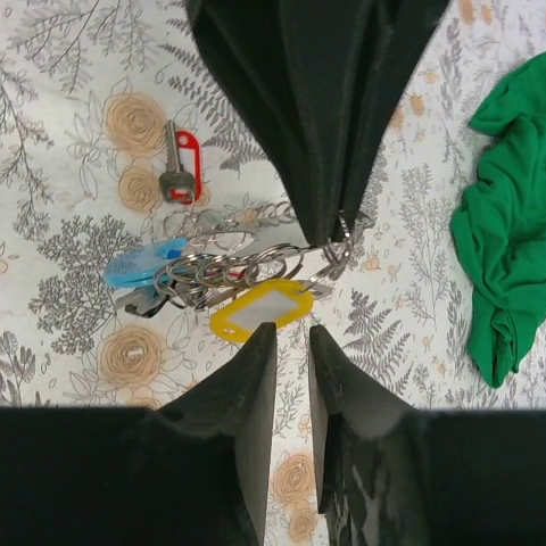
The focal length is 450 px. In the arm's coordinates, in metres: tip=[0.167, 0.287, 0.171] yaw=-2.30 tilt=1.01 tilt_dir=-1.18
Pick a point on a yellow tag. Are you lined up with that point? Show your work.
Yellow tag: pixel (263, 309)
Going straight down, the gripper lands at: (242, 324)
Offset right in the picture ≈ 0.002 m
Offset up in the picture ≈ 0.007 m
Picture right, in the arm's axes = (cos(yaw), sin(yaw)) = (cos(-2.30), sin(-2.30)) = (-0.666, -0.746)
Picture up, in the arm's axes = (-sin(yaw), cos(yaw)) = (0.746, -0.666)
Move = offset right * picture right + offset up * picture up = 0.002 * (-0.666, -0.746) + 0.007 * (0.746, -0.666) = (0.004, -0.006) m
Goal = tip + move = (0.167, 0.287) + (0.004, -0.006) = (0.171, 0.281) m
Length of the move = sqrt(0.004^2 + (-0.006)^2) = 0.007 m
Lined up (within 0.02 m)? 0.007 < 0.02, so yes
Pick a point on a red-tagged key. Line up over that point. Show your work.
Red-tagged key: pixel (179, 167)
Going straight down, the gripper lands at: (242, 324)
Offset right in the picture ≈ 0.019 m (measured parallel to the ground, though from here the point appears left of the landing spot)
Offset up in the picture ≈ 0.090 m
Picture right, in the arm's axes = (cos(yaw), sin(yaw)) = (cos(-2.30), sin(-2.30)) = (-0.666, -0.746)
Picture up, in the arm's axes = (-sin(yaw), cos(yaw)) = (0.746, -0.666)
Move = offset right * picture right + offset up * picture up = 0.019 * (-0.666, -0.746) + 0.090 * (0.746, -0.666) = (0.054, -0.074) m
Goal = tip + move = (0.167, 0.287) + (0.054, -0.074) = (0.221, 0.213) m
Length of the move = sqrt(0.054^2 + (-0.074)^2) = 0.092 m
Lined up already (within 0.02 m)? 0.092 >= 0.02, so no
